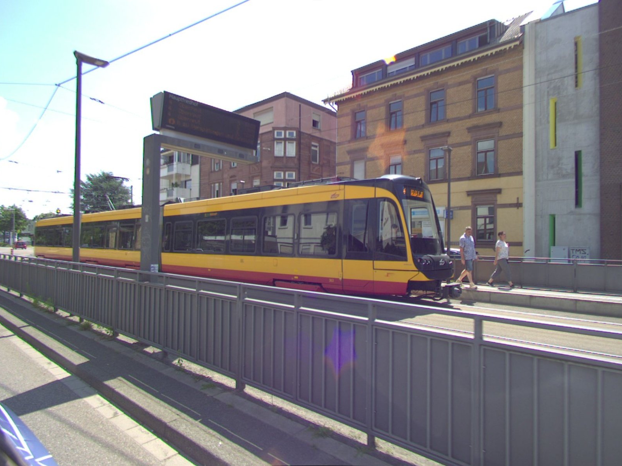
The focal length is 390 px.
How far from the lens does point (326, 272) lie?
1080 cm

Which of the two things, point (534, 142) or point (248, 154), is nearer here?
point (248, 154)

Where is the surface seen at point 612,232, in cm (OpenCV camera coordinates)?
(1414, -5, 1787)

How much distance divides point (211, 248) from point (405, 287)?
1193 cm

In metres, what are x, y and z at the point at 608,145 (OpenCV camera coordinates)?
(14.24, -4.08, 18.23)

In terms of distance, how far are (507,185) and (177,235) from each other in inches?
691

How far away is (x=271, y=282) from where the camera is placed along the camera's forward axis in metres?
12.4

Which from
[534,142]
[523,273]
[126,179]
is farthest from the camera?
[126,179]

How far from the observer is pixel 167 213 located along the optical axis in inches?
682

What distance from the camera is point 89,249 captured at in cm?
2375

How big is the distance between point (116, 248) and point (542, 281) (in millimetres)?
19594

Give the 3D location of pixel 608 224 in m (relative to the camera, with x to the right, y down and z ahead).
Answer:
(14.17, -0.39, 18.13)

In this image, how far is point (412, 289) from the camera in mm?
9419

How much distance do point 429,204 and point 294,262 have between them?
431 centimetres

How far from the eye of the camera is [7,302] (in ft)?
29.0

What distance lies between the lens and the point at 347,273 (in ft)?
33.6

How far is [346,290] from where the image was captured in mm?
10333

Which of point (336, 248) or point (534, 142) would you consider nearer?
point (336, 248)

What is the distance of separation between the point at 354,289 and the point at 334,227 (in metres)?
1.78

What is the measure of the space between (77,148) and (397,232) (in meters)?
8.34

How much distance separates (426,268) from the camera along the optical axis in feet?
29.9

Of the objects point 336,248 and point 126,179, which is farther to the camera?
point 126,179

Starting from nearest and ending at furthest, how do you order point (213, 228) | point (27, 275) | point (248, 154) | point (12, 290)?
point (248, 154) → point (27, 275) → point (12, 290) → point (213, 228)
